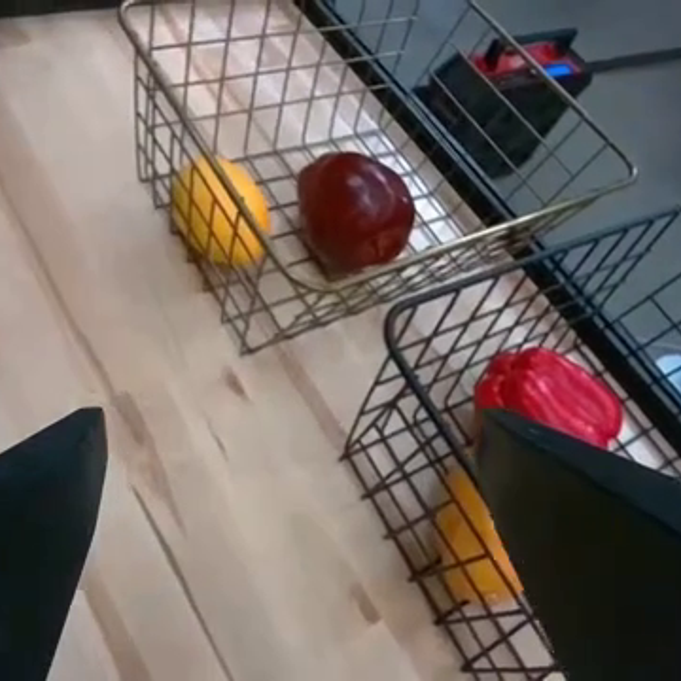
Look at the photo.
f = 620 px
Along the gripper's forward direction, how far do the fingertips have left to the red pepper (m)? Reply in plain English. It's 0.230 m.
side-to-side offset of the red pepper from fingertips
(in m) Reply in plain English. Looks like 0.155 m to the right.
